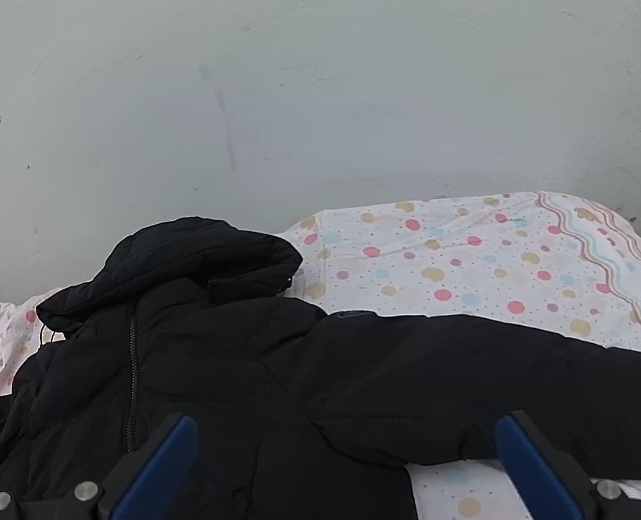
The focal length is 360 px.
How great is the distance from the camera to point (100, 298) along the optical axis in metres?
0.416

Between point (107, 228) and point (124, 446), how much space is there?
0.494 metres

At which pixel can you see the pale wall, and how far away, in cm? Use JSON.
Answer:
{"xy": [294, 65], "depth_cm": 52.5}

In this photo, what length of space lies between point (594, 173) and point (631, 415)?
0.678 metres

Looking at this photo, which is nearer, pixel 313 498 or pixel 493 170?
pixel 313 498

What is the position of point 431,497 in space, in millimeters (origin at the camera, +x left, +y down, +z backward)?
(-93, 200, -244)

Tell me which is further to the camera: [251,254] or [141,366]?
[251,254]

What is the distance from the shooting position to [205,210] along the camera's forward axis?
2.115 feet

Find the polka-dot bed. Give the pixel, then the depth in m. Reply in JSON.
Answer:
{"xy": [498, 266], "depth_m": 0.509}

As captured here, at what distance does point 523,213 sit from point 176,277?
59.8cm

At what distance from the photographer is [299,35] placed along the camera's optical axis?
498 millimetres

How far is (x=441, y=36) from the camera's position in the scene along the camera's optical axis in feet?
1.655

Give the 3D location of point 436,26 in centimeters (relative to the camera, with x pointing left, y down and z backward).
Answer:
(-18.4, -40.8, -49.5)

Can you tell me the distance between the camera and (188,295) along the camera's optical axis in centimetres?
42.6

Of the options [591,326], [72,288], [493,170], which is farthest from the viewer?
[493,170]

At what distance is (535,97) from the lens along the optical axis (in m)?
0.561

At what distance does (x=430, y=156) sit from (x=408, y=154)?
4.4cm

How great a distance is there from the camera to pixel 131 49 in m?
0.468

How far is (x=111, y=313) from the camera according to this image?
1.351 feet
